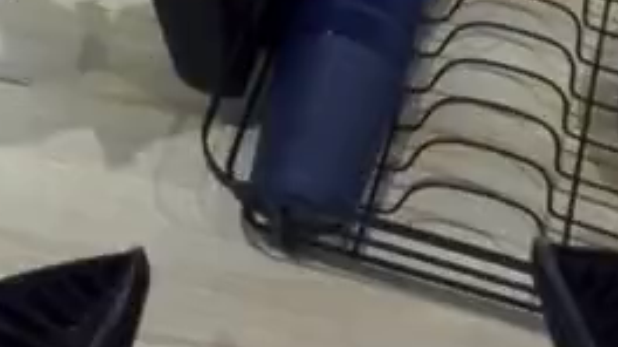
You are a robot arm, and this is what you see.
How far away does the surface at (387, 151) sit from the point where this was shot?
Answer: 498 mm.
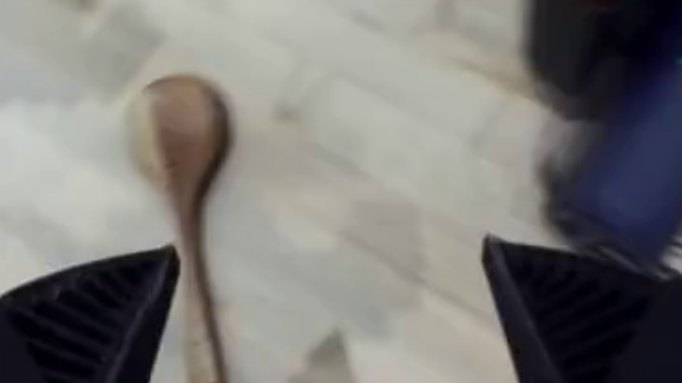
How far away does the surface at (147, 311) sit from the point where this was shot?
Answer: 159 mm.
